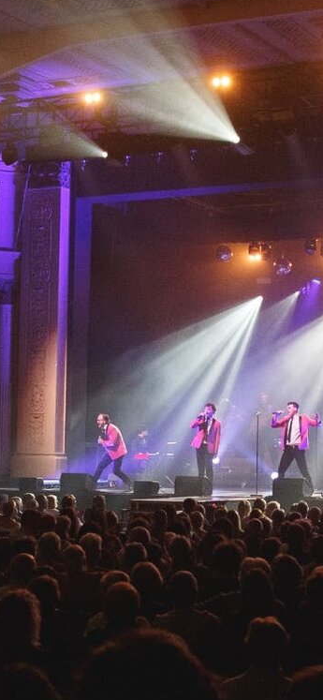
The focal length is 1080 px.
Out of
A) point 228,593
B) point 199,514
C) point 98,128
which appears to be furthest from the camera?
point 98,128

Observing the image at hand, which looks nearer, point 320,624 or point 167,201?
point 320,624

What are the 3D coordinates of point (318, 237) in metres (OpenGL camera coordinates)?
(3.26, 2.33, -22.41)

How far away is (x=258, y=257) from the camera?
1024 inches

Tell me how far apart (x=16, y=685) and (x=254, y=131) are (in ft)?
49.5

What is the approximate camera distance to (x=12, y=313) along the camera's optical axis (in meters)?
21.5

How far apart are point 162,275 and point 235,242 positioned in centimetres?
181

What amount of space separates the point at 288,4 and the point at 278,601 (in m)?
9.14

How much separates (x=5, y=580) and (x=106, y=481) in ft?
50.1

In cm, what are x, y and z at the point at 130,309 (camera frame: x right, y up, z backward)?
(-68, 88, -2368)

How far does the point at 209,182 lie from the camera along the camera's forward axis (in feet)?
61.8

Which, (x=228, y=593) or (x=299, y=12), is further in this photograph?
(x=299, y=12)

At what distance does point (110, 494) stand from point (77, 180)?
651 cm

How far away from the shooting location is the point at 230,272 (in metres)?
26.5

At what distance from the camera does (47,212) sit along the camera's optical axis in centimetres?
2097

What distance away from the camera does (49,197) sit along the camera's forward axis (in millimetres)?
20989

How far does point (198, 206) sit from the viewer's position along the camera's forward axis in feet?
78.7

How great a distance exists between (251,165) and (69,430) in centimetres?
653

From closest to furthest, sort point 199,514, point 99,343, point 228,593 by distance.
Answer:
1. point 228,593
2. point 199,514
3. point 99,343

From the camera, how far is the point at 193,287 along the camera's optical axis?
25.8m

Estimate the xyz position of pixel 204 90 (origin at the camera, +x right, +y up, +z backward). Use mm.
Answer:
(659, 3968, -16525)

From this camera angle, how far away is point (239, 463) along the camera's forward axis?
25806mm

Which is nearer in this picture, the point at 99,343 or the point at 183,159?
the point at 183,159
